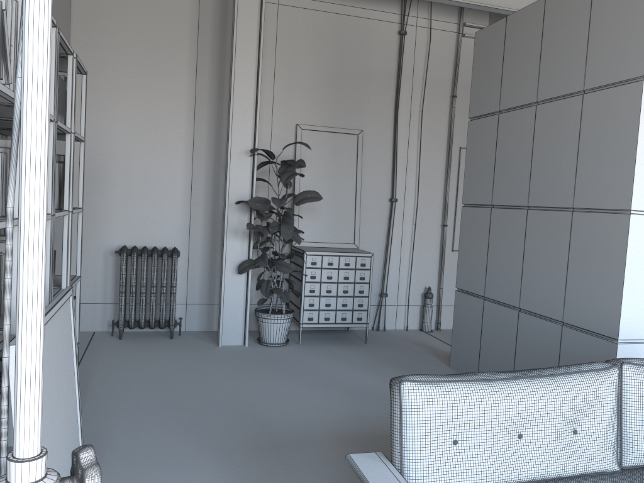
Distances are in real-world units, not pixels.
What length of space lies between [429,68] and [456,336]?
341cm

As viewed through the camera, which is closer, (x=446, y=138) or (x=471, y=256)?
(x=471, y=256)

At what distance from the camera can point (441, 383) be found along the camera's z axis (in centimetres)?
211

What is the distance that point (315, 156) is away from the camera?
6542 mm

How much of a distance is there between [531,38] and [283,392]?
3.48m

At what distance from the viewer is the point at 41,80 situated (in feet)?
1.41

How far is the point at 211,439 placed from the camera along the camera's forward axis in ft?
11.7

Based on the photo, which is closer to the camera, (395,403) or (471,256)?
(395,403)

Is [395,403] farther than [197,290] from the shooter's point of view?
No

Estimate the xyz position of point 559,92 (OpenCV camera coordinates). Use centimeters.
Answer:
(176, -110, 413)

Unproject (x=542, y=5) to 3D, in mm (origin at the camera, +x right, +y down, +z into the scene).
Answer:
(1722, -1845, 4357)

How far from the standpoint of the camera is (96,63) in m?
5.87

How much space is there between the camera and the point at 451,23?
22.7 feet

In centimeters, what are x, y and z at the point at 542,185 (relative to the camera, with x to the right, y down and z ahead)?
(169, -43, 428)

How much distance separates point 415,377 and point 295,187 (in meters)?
4.53

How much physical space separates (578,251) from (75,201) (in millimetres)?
4878

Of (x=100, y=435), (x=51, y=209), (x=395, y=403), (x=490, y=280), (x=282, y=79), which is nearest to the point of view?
(x=395, y=403)

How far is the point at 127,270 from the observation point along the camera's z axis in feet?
20.1

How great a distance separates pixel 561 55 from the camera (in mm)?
4119

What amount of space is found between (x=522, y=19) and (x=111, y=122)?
4.17 metres

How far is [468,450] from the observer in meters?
2.10

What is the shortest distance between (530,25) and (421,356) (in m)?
3.31

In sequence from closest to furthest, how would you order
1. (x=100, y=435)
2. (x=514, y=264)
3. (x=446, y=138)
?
(x=100, y=435) → (x=514, y=264) → (x=446, y=138)
